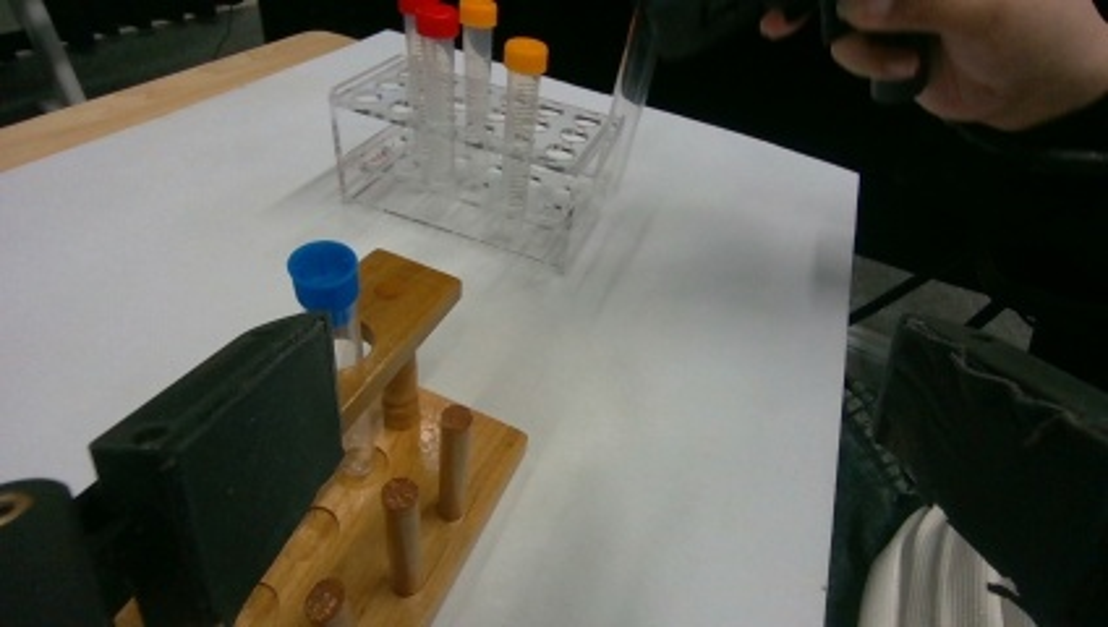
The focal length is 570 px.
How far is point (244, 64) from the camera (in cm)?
55.1
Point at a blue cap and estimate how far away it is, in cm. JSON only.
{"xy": [325, 259], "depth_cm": 14.1}
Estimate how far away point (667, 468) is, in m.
0.252
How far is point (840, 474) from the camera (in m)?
0.325
